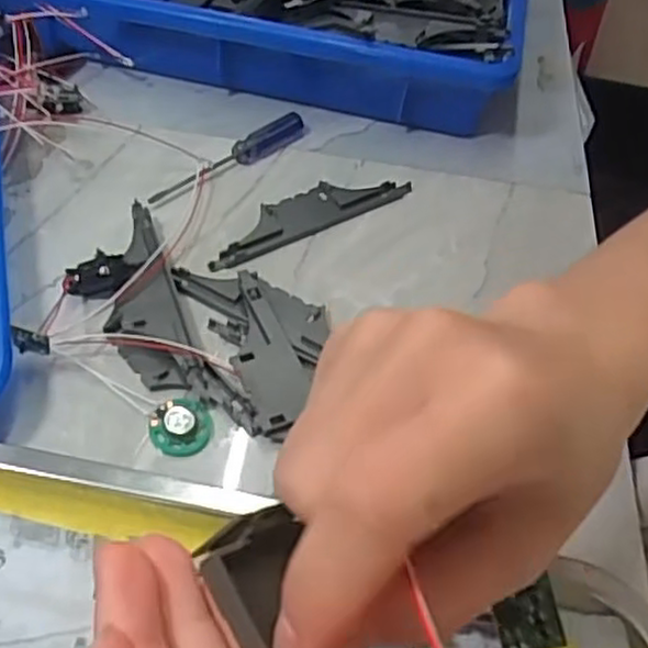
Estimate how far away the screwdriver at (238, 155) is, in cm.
47.8
